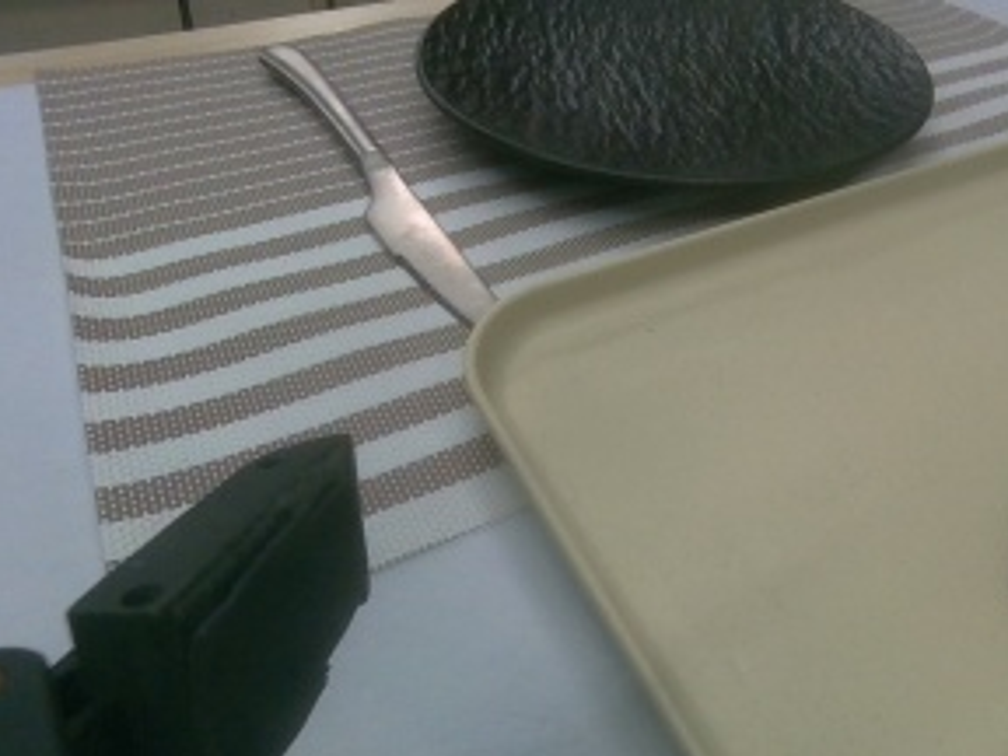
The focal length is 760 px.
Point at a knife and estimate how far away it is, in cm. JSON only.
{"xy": [404, 211], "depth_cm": 26.0}
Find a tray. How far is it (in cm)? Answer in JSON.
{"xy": [929, 351], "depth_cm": 22.6}
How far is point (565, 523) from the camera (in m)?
0.18
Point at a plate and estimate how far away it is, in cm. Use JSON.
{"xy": [670, 78], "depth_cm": 32.7}
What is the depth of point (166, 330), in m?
0.21
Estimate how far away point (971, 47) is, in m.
0.39
